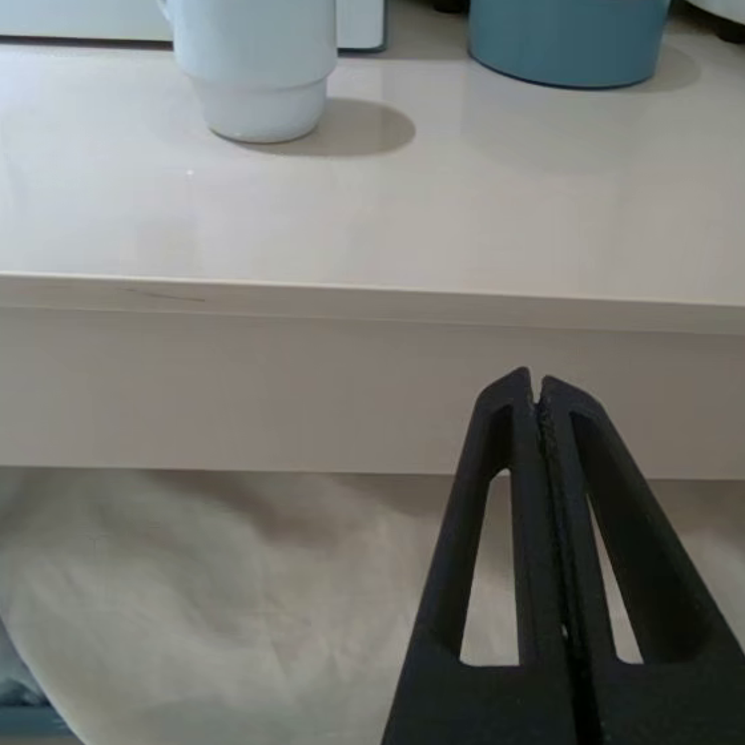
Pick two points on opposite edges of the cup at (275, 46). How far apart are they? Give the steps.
Actual span: about 7.2 cm
Endpoints: (173, 46), (335, 46)
Apparent span = 335 - 173 = 162 px
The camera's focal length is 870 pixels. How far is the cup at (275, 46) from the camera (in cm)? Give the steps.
Depth = focal length * actual span / apparent span = 870 * 7.2 / 162 = 38.7 cm
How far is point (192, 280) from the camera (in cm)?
32.2
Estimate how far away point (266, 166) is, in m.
0.40
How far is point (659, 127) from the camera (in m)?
0.47
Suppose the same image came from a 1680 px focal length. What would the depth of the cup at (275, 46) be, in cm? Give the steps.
Depth = focal length * actual span / apparent span = 1680 * 7.2 / 162 = 74.7 cm
